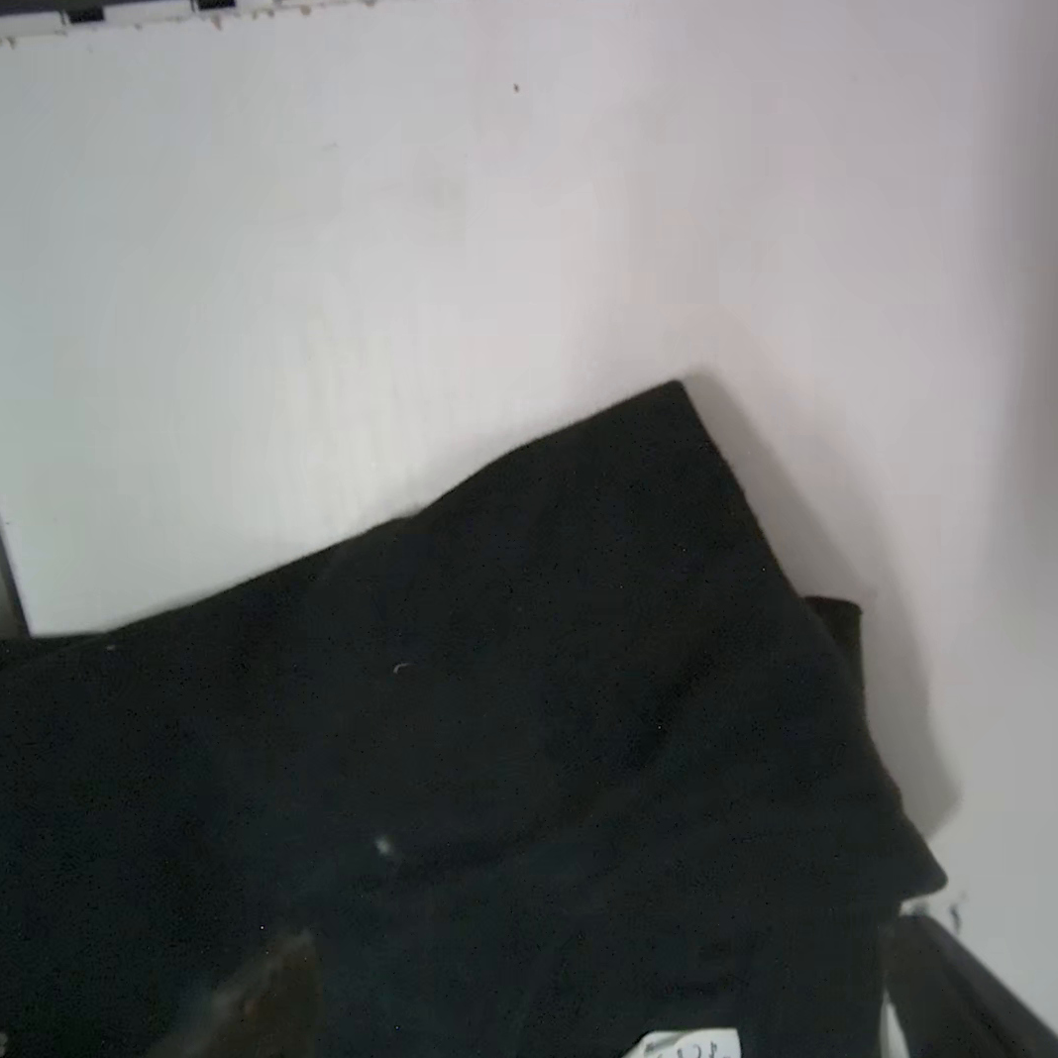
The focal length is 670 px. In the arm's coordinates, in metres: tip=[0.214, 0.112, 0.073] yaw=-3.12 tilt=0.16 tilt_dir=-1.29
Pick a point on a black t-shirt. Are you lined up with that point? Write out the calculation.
Black t-shirt: at (495, 748)
Spot straight below the gripper: (623, 745)
Gap right in the image ≈ -0.028 m
Gap up in the image ≈ -0.001 m
Image right, in the arm's axes = (cos(yaw), sin(yaw)) = (cos(-3.12), sin(-3.12)) = (-1.000, -0.022)
Image up, in the arm's axes = (-sin(yaw), cos(yaw)) = (0.022, -1.000)
Move = gap right × image right + gap up × image up = -0.028 × (-1.000, -0.022) + (-0.001) × (0.022, -1.000) = (0.028, 0.002) m
Target = tip + move = (0.214, 0.112) + (0.028, 0.002) = (0.242, 0.114) m
Length of the move = √(0.028² + 0.002²) = 0.028 m
Lined up (within 0.02 m)? 0.028 ≥ 0.02, so no
